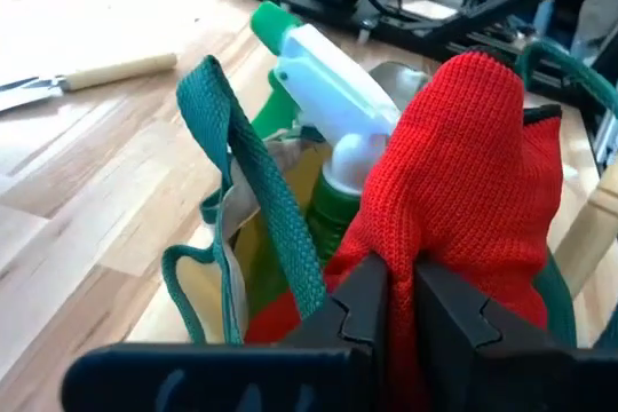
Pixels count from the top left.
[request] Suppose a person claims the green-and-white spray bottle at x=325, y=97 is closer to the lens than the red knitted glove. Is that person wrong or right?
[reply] Wrong
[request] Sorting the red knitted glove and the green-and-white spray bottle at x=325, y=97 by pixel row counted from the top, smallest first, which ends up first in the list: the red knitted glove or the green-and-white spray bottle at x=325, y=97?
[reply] The green-and-white spray bottle
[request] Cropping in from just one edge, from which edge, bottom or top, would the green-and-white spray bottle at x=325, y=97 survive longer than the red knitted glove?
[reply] Bottom
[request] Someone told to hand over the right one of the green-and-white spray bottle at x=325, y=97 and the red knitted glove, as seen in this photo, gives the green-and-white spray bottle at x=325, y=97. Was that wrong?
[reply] Yes
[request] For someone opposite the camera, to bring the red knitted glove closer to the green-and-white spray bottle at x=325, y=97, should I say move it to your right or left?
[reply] Right
